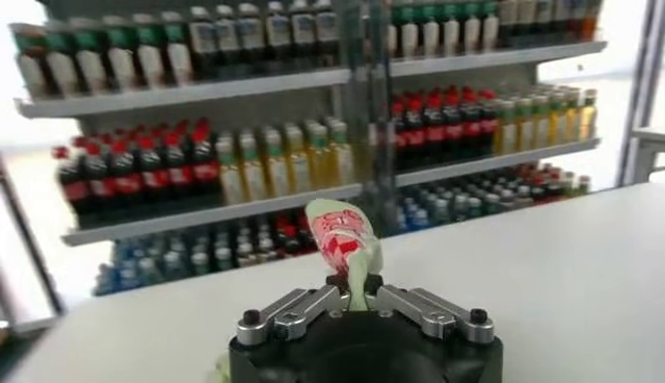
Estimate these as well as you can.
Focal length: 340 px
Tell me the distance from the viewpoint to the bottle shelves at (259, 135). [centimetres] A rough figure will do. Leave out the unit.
110
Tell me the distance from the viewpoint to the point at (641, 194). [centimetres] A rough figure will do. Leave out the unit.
68
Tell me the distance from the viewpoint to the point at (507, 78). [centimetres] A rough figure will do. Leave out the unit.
155
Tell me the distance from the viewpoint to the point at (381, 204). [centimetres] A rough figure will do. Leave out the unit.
105
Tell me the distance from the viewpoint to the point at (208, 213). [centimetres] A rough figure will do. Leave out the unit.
103
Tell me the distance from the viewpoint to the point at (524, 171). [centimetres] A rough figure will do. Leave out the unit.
141
